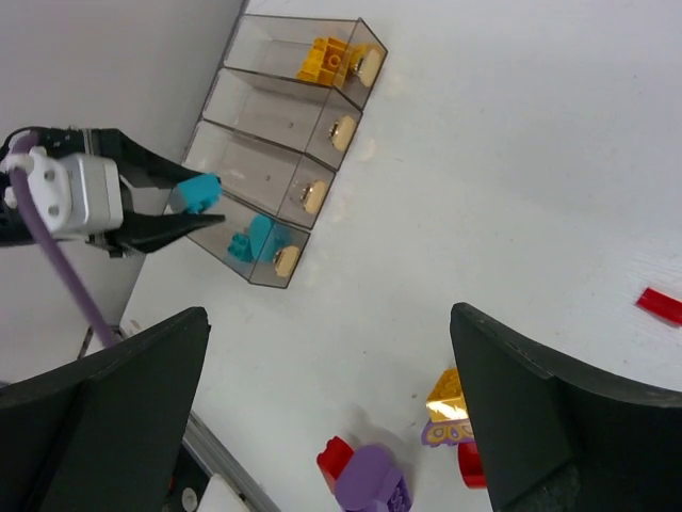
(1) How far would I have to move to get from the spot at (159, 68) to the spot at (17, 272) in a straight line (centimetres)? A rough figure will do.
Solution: 40 centimetres.
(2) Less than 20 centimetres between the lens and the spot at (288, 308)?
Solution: Nope.
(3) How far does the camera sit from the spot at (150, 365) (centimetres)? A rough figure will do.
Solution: 10 centimetres.
